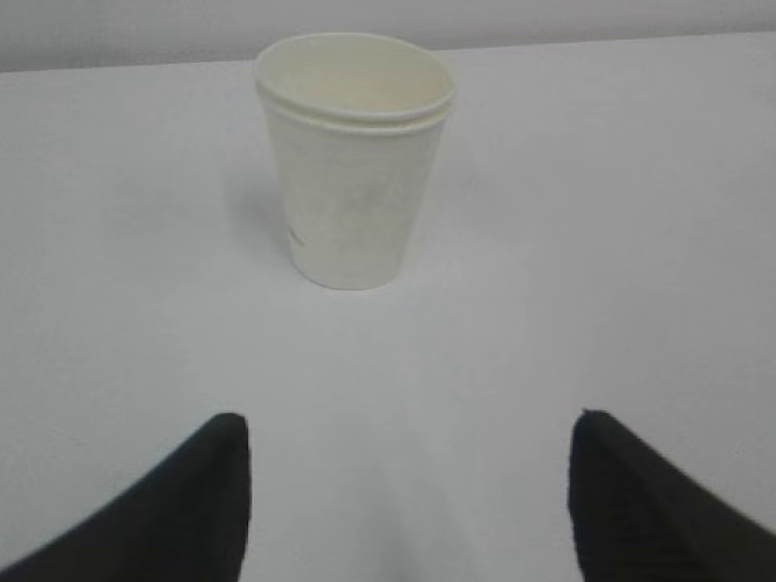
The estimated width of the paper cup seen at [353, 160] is six centimetres.
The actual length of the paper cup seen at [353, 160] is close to eleven centimetres.
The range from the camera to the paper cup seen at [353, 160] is twenty-four centimetres.
